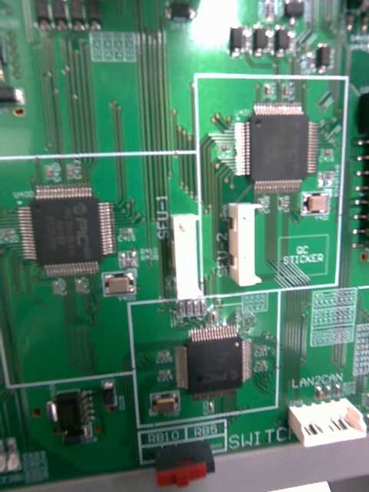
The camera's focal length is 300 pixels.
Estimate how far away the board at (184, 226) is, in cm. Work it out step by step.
True size ≈ 7.2 cm
Endpoints: (184, 4), (184, 443)
Size in pixels = 443 − 4 = 439 px
Distance = focal length × true size / size in pixels = 300 × 7.2 / 439 = 4.9 cm
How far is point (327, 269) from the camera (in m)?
0.053
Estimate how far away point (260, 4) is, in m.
0.044
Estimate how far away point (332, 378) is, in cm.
5.8
